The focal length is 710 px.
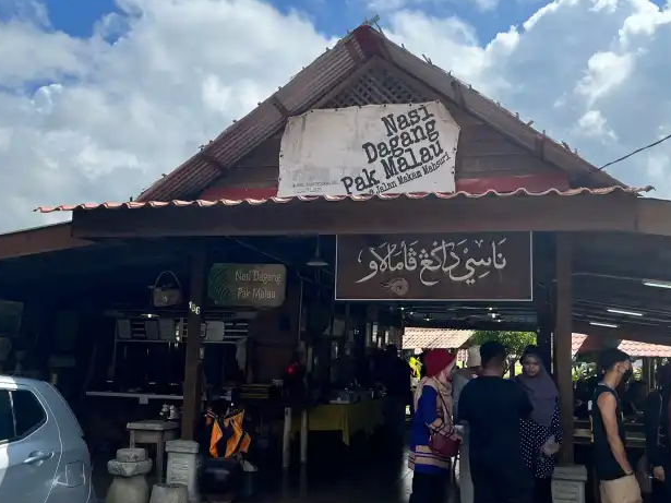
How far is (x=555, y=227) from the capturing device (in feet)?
20.3

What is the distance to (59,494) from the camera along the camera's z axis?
4965mm

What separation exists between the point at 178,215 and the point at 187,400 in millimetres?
2097

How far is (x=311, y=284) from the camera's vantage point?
12.3 m

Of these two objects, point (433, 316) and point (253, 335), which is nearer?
point (253, 335)

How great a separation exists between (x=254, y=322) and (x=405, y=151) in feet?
15.5

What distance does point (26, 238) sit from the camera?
8159 millimetres

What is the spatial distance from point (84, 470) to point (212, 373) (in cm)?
695

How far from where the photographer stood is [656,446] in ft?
22.0

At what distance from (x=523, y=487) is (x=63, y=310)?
948 centimetres

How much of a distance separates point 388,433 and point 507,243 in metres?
9.14

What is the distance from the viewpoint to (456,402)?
20.9 feet

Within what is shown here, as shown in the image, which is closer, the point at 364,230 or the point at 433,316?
the point at 364,230

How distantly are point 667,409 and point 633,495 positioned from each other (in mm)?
946

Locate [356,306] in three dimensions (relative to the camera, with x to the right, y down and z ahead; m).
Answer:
(0.45, 1.19, 15.42)

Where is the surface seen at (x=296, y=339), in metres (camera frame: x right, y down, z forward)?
(-0.66, 1.48, 11.86)

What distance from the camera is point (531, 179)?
8382 mm

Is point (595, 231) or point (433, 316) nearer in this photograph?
point (595, 231)

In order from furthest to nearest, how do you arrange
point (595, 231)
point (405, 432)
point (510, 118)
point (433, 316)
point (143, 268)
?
point (433, 316) > point (405, 432) > point (143, 268) > point (510, 118) > point (595, 231)

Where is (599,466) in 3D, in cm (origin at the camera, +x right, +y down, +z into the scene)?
(222, 181, 595)

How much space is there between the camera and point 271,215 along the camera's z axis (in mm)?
6848

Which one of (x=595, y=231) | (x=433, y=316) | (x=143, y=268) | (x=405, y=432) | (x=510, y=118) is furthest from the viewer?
(x=433, y=316)

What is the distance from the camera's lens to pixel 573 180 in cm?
827
